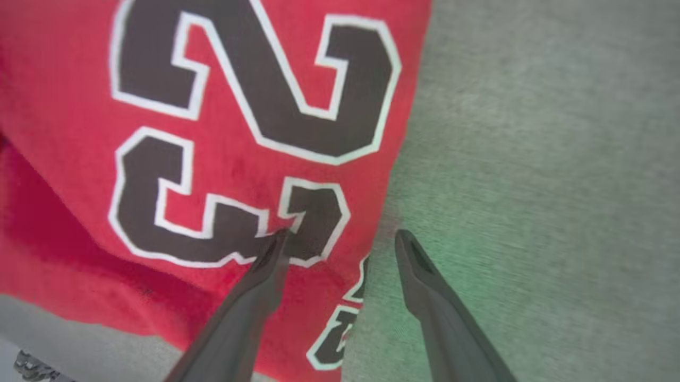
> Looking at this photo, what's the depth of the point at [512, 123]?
97 millimeters.
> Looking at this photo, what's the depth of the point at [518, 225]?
101 millimeters.
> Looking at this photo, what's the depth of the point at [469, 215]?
102 millimeters.
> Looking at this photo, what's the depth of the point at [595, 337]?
103 millimeters.
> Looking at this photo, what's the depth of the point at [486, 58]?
95 millimeters.
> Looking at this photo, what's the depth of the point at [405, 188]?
103 millimeters.
